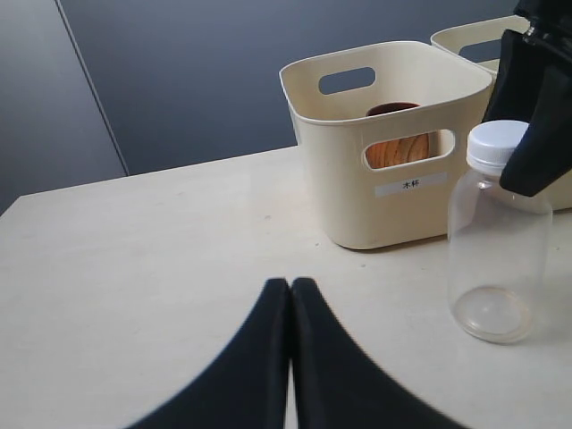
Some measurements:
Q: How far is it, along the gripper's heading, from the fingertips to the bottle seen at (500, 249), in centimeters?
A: 17.3cm
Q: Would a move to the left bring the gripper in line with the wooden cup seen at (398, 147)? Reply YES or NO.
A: NO
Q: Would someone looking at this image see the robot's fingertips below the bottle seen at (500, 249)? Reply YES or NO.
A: YES
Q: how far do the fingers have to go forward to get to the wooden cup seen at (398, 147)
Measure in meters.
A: 0.389m
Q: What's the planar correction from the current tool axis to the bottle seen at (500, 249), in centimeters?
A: 14.7cm right, then 7.1cm down
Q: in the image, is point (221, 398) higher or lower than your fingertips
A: lower
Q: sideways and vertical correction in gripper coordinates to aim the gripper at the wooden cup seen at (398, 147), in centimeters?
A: 12.8cm right, then 5.4cm down
